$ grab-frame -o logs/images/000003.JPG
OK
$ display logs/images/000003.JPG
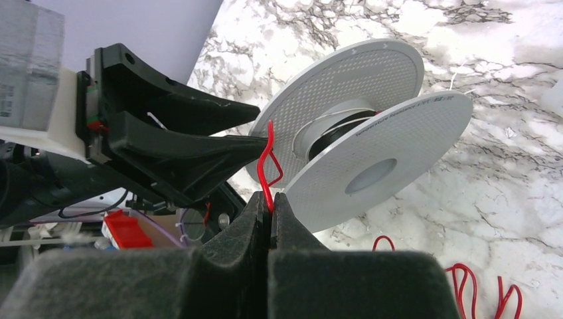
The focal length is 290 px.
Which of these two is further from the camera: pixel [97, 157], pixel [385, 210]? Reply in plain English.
Comparing pixel [97, 157] with pixel [385, 210], the object at greater depth is pixel [385, 210].

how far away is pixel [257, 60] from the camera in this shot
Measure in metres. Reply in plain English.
Along the camera's viewing axis, pixel [257, 60] is 0.538m out.

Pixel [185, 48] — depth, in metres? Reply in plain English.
The depth of pixel [185, 48] is 0.695m.

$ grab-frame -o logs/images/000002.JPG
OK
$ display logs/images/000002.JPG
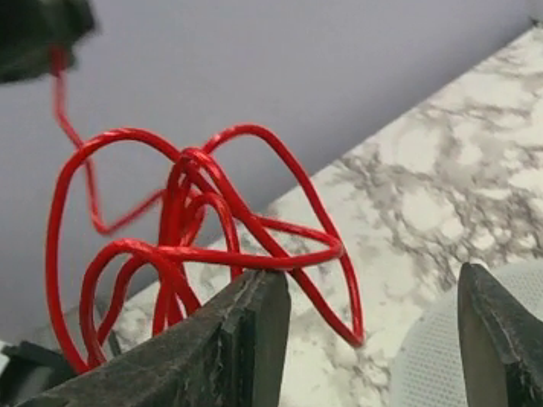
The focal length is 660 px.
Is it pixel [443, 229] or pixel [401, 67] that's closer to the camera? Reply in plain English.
Comparing pixel [443, 229] with pixel [401, 67], the nearer to the camera is pixel [443, 229].

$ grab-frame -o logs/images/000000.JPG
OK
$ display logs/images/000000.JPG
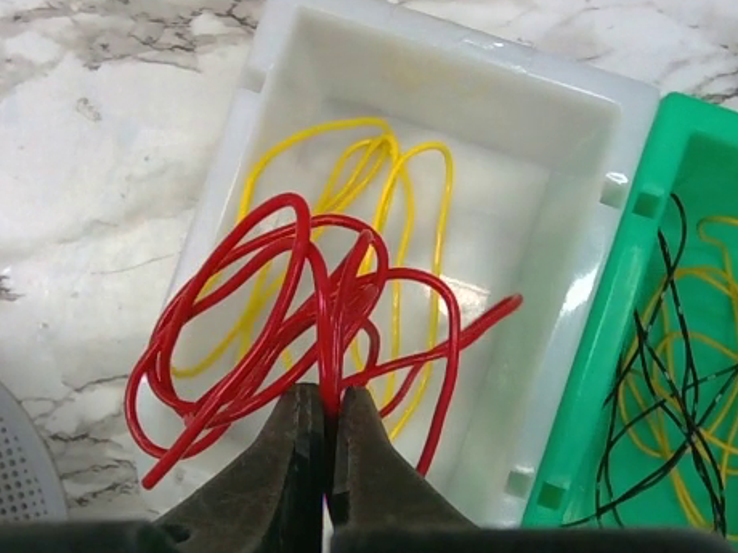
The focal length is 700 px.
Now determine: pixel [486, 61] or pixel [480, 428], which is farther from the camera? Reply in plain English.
Of pixel [486, 61] and pixel [480, 428], the one farther from the camera is pixel [480, 428].

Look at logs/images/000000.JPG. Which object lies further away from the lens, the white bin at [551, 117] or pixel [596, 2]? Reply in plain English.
Of the white bin at [551, 117] and pixel [596, 2], the more remote from the camera is pixel [596, 2].

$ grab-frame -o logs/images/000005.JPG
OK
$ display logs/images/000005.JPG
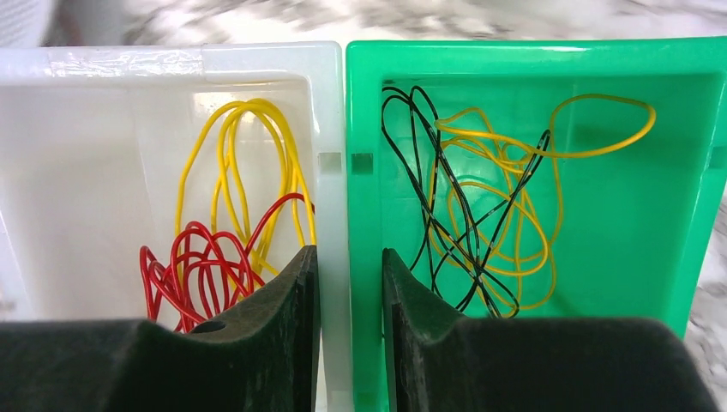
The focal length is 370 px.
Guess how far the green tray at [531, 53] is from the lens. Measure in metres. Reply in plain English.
From the lens, the green tray at [531, 53] is about 0.106m away.

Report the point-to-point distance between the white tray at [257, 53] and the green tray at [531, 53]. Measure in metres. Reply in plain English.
Taking depth into account, the white tray at [257, 53] and the green tray at [531, 53] are 0.079m apart.

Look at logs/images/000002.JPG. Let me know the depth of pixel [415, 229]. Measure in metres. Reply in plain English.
From the lens, pixel [415, 229] is about 0.695m away.

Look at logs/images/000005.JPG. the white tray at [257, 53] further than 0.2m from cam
nope

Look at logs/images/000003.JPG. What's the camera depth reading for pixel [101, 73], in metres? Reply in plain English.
Looking through the camera, pixel [101, 73] is about 0.169m away.

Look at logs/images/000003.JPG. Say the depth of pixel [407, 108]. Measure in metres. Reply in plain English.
Pixel [407, 108] lies at roughly 0.181m from the camera.

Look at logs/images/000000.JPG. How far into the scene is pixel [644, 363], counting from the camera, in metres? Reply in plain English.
The image puts pixel [644, 363] at a depth of 0.256m.

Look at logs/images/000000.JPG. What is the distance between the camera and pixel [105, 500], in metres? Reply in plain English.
Pixel [105, 500] sits 0.279m from the camera.

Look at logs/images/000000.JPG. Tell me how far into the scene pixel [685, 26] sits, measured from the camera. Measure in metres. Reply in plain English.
In camera coordinates, pixel [685, 26] has a depth of 0.289m.

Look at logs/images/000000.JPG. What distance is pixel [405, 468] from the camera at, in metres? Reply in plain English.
Relative to the camera, pixel [405, 468] sits at a depth of 0.096m.

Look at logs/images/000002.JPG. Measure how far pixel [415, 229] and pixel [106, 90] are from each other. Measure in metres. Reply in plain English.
A straight line from pixel [415, 229] to pixel [106, 90] would be 0.386m long.

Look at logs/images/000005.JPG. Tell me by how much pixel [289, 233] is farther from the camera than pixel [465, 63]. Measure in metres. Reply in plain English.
The additional distance from the camera to pixel [289, 233], beyond pixel [465, 63], is 0.091m.

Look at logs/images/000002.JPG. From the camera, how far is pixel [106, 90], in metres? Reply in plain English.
From the lens, pixel [106, 90] is about 0.797m away.

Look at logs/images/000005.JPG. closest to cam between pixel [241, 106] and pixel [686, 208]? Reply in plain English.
When pixel [241, 106] and pixel [686, 208] are compared by distance to the camera, the closer is pixel [686, 208].

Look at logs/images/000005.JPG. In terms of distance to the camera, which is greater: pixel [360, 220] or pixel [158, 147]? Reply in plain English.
Ranking pixel [360, 220] and pixel [158, 147] by depth, the farther comes out as pixel [158, 147].

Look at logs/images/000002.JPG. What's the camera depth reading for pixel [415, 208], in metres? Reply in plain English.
Pixel [415, 208] lies at roughly 0.723m from the camera.

